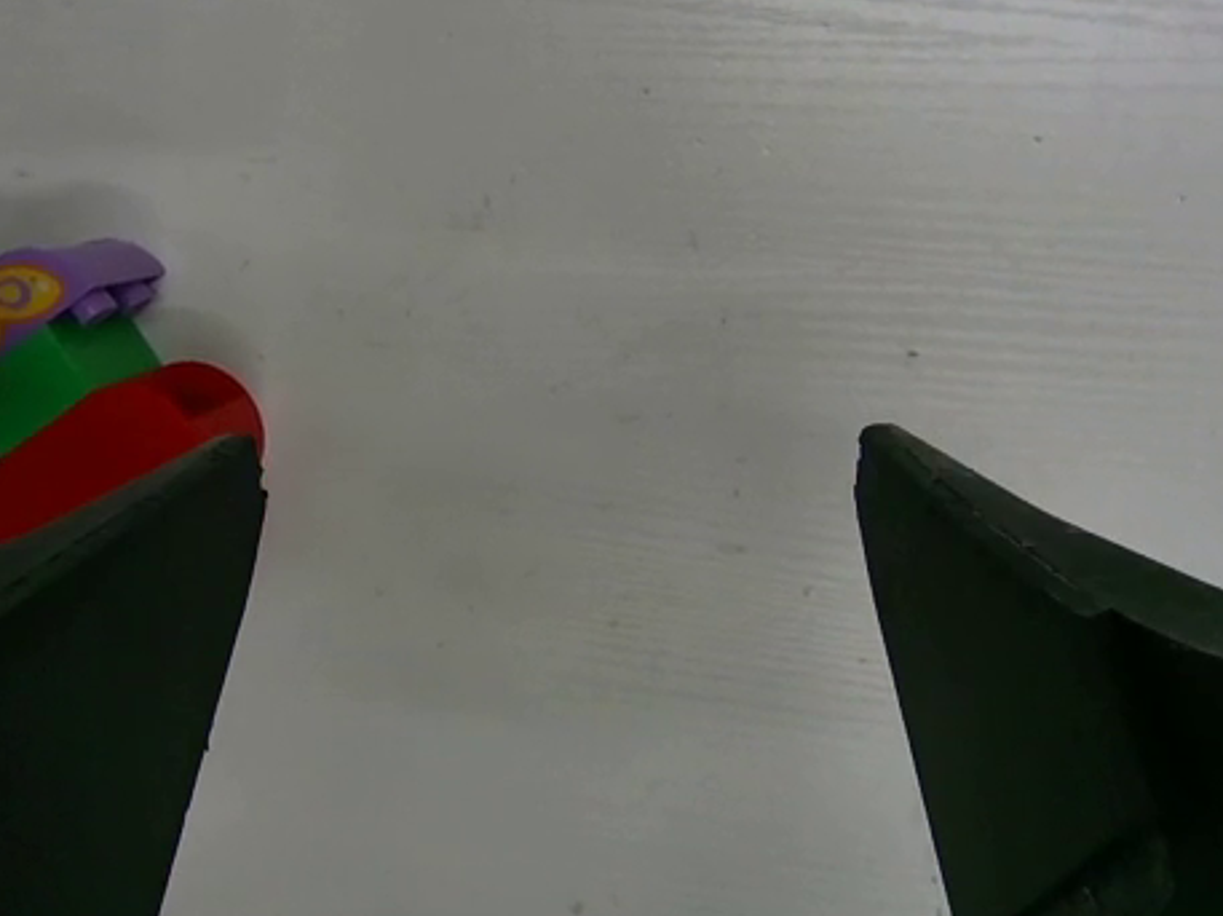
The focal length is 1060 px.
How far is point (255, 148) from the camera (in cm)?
26.3
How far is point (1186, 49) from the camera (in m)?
0.229
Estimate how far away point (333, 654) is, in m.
0.281
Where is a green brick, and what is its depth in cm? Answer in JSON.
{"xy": [68, 360], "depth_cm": 24.6}
